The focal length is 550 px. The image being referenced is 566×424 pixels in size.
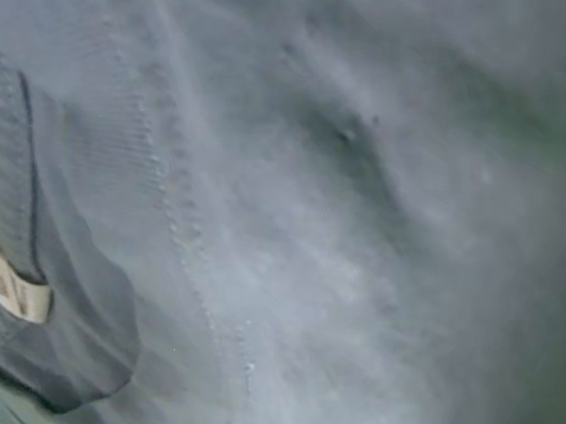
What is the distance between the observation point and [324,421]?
100 mm

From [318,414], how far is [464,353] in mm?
35

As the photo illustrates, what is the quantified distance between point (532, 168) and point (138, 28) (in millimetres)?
64

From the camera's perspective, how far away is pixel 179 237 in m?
0.109

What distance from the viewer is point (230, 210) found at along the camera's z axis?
97 millimetres

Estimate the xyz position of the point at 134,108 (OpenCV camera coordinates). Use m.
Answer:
(-0.022, -0.015, 0.106)

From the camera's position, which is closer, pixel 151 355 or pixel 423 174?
pixel 423 174

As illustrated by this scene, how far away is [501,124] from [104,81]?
70 millimetres

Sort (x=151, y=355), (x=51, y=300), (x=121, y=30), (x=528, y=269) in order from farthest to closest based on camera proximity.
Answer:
(x=51, y=300) > (x=151, y=355) > (x=121, y=30) > (x=528, y=269)

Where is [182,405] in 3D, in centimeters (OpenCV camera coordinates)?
(-2.2, 4.2, 13.5)

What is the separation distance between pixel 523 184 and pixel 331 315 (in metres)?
0.038

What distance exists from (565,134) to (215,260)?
0.211 feet

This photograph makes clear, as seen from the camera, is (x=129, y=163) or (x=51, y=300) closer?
(x=129, y=163)

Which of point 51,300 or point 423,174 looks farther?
point 51,300

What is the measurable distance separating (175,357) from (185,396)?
10 millimetres

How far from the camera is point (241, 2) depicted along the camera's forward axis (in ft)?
0.270

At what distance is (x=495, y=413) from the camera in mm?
76

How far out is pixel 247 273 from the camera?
10.0 centimetres

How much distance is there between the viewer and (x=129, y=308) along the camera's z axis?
13.7 cm

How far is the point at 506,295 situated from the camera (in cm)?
7.1

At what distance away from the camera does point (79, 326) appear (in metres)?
0.156

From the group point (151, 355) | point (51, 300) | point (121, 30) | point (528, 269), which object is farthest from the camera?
point (51, 300)

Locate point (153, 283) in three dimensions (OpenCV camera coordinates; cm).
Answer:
(-2.3, 1.4, 12.1)
